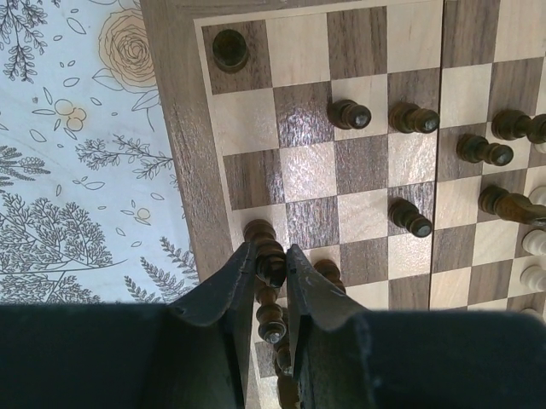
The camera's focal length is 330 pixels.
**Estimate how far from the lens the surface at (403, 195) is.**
Approximately 19.2 centimeters.

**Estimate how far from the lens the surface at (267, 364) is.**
Approximately 22.2 centimeters.

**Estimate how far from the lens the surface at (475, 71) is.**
Approximately 17.4 centimeters.

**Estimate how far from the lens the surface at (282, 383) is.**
Approximately 22.2 centimeters.

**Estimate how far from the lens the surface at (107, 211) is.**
Approximately 20.1 centimeters.

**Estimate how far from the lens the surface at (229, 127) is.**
Approximately 16.9 centimeters.

